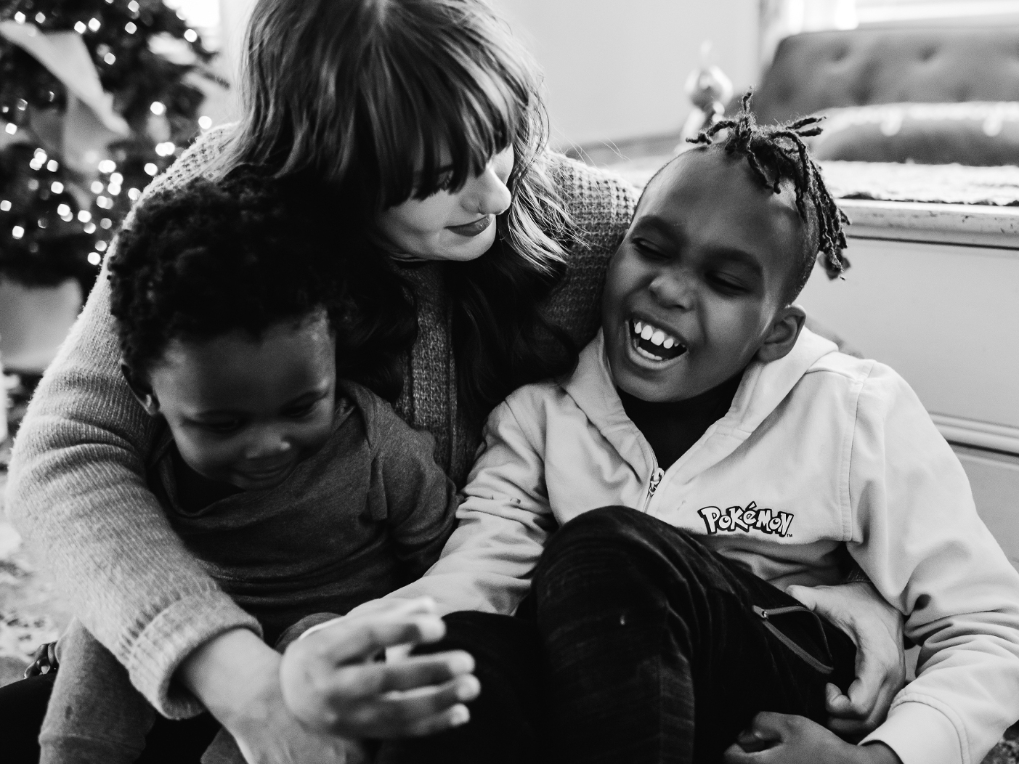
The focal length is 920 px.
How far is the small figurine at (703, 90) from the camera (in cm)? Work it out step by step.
Opposite edges: (708, 40), (676, 154)
Real span ≈ 22.3 cm
Span in the image = √((708 − 676)² + (154 − 40)²) = 118 px
Depth = focal length × real span ÷ span in the image = 920 × 22.3 ÷ 118 = 173.9 cm
